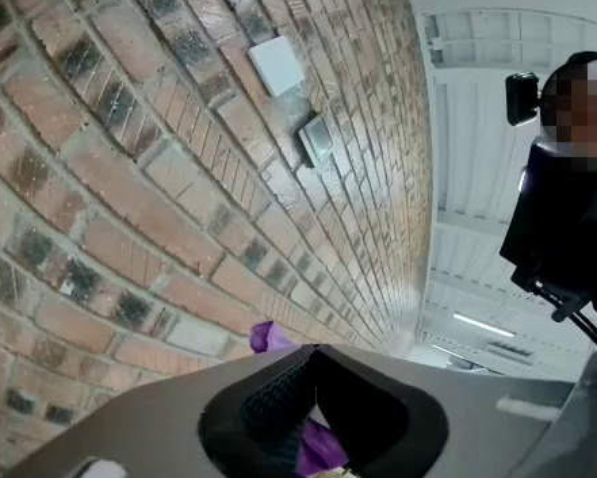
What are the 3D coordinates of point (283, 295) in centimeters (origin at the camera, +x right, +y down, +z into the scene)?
(-3.4, 13.0, 45.6)

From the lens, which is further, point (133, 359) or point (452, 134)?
point (452, 134)

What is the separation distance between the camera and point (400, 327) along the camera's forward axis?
1.87 m

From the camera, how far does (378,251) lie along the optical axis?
2.672 feet

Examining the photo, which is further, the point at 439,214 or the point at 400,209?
the point at 439,214

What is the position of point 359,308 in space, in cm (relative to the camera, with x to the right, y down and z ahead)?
(26.0, 29.9, 83.3)

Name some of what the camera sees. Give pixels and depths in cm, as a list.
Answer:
- panel (314, 140): 38.5 cm

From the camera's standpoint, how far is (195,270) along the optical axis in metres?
0.29

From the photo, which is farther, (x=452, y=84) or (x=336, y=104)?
(x=452, y=84)

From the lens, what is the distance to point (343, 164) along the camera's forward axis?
0.49m

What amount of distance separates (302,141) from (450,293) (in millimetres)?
3486

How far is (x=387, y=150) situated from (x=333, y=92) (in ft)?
1.17

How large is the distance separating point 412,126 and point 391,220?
456 millimetres

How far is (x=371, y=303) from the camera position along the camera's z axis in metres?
0.94

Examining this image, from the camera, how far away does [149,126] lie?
20.1 cm

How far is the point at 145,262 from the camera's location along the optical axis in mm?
239

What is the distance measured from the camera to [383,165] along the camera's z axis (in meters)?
0.66

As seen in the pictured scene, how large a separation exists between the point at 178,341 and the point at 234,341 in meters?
0.12
